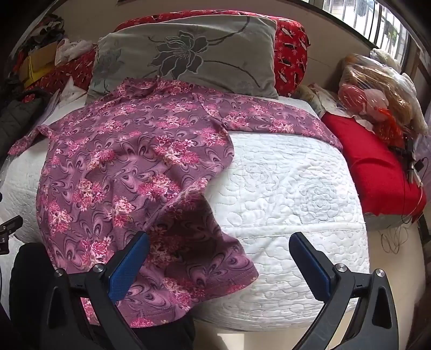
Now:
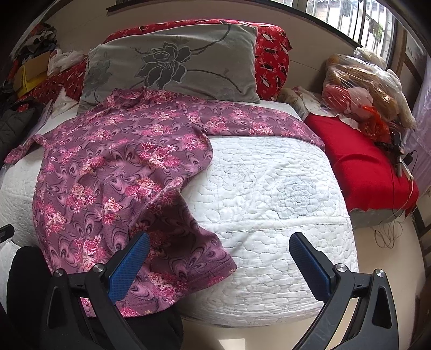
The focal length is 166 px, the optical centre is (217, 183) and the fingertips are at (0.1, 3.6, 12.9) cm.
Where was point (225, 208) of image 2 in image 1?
[247, 211]
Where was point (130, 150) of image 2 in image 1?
[144, 143]
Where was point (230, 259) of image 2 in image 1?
[253, 267]
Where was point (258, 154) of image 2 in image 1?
[280, 153]
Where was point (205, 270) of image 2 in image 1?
[226, 278]
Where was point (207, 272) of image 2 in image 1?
[228, 280]
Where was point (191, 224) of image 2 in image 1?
[215, 231]
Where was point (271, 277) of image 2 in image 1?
[290, 284]
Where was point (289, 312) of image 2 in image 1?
[303, 318]
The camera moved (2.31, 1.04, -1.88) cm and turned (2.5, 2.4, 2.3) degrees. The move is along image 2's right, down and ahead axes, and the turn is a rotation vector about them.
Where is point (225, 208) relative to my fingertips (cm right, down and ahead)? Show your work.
In image 1: (247, 211)
Lens distortion: too large to triangulate
Depth ≈ 24.7 cm
Right of the camera = (x - centre x) · depth / focal length = (225 - 217) · 24.7 / 166 = 1.2 cm
Down from the camera = (y - centre y) · depth / focal length = (208 - 183) · 24.7 / 166 = 3.7 cm
Offset = (right, down, depth) - fingertips = (1.2, 3.7, 24.7) - (0.1, 3.6, 12.9) = (1.1, 0.1, 11.8) cm
Between the fingers? no
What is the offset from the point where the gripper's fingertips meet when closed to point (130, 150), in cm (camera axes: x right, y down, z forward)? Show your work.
In image 1: (144, 143)
Lens distortion: too large to triangulate
Depth ≈ 27.0 cm
Right of the camera ≈ -16.0 cm
Down from the camera ≈ -6.1 cm
Offset = (right, down, depth) - fingertips = (-16.0, -6.1, 27.0) - (0.1, 3.6, 12.9) = (-16.1, -9.7, 14.1) cm
Between the fingers? no
